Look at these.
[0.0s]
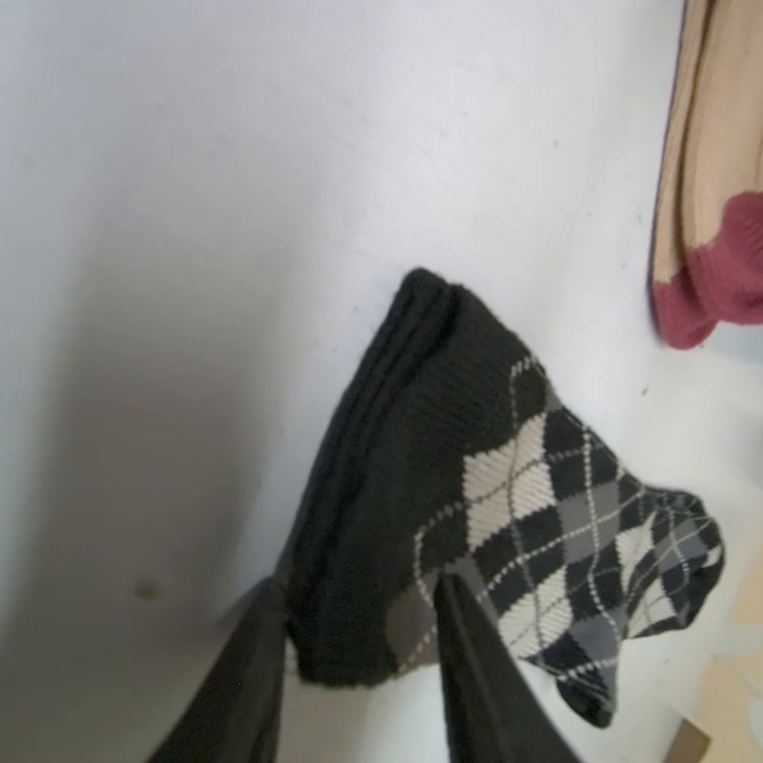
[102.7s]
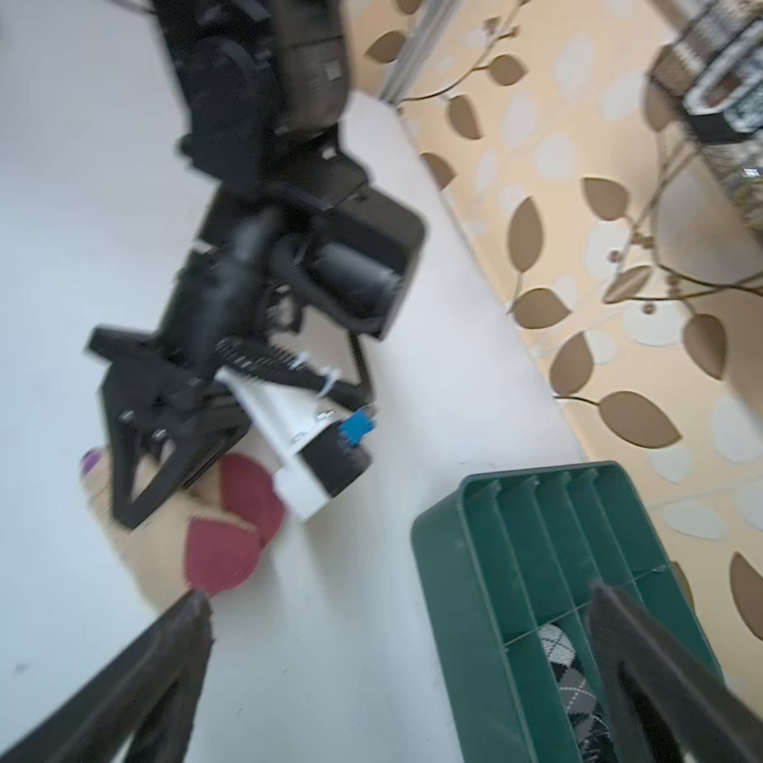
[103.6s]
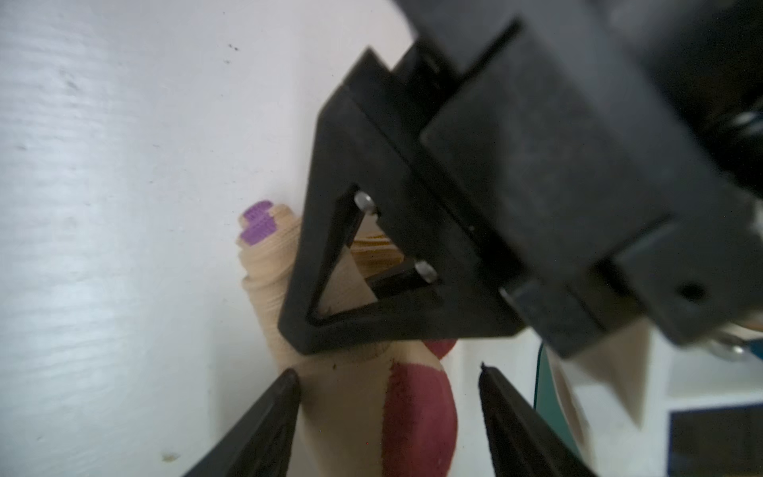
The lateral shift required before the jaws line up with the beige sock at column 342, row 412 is 0.6 inches left.
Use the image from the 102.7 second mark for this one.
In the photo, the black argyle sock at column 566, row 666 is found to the right of the gripper.
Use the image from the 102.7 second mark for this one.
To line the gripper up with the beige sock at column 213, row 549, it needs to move 4.2 inches left.
